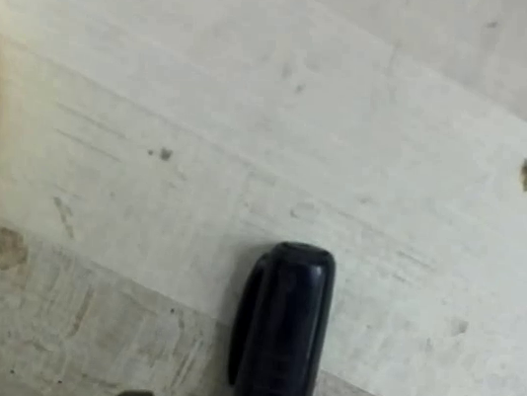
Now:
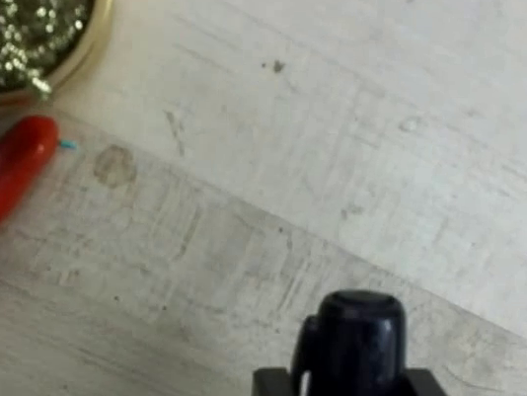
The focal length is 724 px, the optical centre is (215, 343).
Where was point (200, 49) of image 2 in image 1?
[86, 138]
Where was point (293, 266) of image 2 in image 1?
[186, 344]
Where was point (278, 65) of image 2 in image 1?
[165, 153]
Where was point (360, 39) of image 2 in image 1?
[248, 127]
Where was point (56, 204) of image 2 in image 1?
out of view
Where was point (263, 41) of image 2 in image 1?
[149, 130]
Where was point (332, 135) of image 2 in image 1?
[221, 221]
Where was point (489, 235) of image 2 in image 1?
[384, 318]
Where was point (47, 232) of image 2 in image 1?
out of view
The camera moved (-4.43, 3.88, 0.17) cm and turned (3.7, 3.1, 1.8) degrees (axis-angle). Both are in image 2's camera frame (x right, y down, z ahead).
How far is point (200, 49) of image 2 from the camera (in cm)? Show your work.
Same point in image 1: (86, 138)
Lens distortion: small
Without the rotation = (86, 138) rotated by (-3.7, -3.1, -1.8) degrees = (42, 190)
Disparity in x = 42 - 200 = -158 px
Pixels from centre = 42 - 215 = -173 px
Depth = (focal length · move right - pixels from centre · move ahead) / disparity = (724 · (-4.43) - (-173) · 0.17) / (-158) = (-3207.32 - (-29.41)) / (-158) = -3177.91 / (-158) = 20.1 cm
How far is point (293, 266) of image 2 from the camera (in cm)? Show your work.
Same point in image 1: (186, 344)
Lens distortion: small
Without the rotation = (186, 344) rotated by (-3.7, -3.1, -1.8) degrees = (147, 392)
Disparity in x = 147 - 293 = -146 px
Pixels from centre = 147 - 215 = -68 px
Depth = (focal length · move right - pixels from centre · move ahead) / disparity = (724 · (-4.43) - (-68) · 0.17) / (-146) = (-3207.32 - (-11.56)) / (-146) = -3195.76 / (-146) = 21.9 cm
